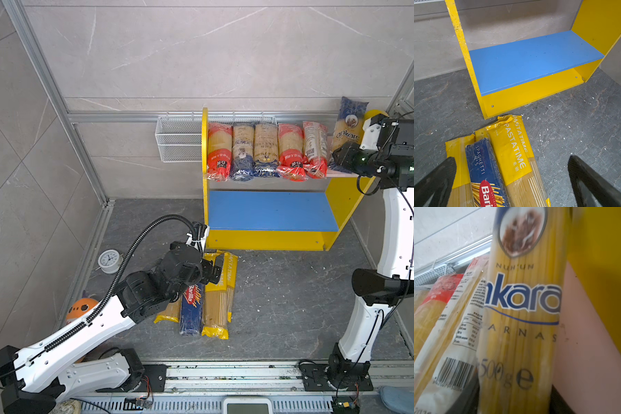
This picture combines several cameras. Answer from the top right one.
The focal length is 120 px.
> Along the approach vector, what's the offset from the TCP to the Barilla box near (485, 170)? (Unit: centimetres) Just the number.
12.5
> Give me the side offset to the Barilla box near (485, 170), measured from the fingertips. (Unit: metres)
left: 0.067
